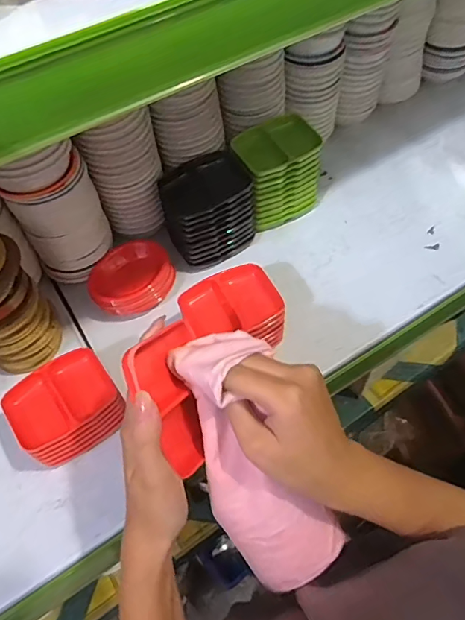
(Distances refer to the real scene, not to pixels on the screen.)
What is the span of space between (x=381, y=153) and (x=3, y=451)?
2.110 ft

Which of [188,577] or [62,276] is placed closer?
[62,276]

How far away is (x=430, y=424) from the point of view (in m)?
0.942

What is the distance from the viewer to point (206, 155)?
22.51 inches

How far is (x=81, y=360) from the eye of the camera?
18.53 inches

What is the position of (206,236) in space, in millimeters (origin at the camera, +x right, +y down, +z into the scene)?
(-31, -86, 545)

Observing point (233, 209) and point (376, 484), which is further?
point (233, 209)

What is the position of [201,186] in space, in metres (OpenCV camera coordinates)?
(-0.036, -0.144, 0.543)

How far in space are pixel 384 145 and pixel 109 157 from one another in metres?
0.429

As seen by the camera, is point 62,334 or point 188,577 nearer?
point 62,334

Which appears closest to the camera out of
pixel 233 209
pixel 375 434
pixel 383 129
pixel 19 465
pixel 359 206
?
pixel 19 465

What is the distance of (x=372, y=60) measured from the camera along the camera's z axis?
63.4 centimetres

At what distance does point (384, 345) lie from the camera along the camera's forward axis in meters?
0.549

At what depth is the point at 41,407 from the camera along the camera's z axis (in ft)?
1.449

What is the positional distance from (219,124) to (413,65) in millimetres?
340

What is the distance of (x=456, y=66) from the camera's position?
0.741 metres

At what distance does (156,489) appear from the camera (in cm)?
29.1

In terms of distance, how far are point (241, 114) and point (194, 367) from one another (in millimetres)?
387

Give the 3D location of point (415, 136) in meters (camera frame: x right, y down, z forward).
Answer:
(0.282, -0.267, 0.719)

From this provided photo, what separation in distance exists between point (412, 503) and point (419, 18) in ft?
2.061

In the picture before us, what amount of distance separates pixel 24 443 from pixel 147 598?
19.1cm

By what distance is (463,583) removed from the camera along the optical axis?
256mm

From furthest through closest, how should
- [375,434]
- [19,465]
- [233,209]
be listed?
[375,434], [233,209], [19,465]
